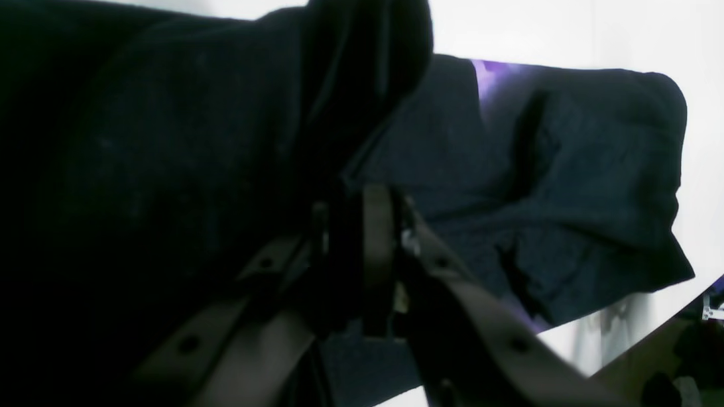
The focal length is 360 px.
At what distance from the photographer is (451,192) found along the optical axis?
0.177m

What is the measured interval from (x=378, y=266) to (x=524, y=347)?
4.2 cm

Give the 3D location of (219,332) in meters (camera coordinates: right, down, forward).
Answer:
(-0.026, 0.023, 0.064)

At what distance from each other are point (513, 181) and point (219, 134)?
15.3 cm

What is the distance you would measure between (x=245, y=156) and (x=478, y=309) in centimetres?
9.1

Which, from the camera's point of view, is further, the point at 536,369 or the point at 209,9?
the point at 209,9

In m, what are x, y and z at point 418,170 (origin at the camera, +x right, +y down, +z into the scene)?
(0.025, -0.015, 0.163)

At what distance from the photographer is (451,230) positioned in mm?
174

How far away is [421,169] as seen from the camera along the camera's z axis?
16.4 centimetres

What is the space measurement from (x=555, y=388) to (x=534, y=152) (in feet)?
0.568

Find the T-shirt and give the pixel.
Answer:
(364, 49)

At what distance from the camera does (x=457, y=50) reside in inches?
8.96

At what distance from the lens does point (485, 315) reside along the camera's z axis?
6.8 centimetres

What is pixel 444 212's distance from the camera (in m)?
0.176

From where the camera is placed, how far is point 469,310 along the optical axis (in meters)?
0.069

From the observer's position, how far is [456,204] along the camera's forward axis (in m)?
0.180

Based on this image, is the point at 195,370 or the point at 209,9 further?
the point at 209,9
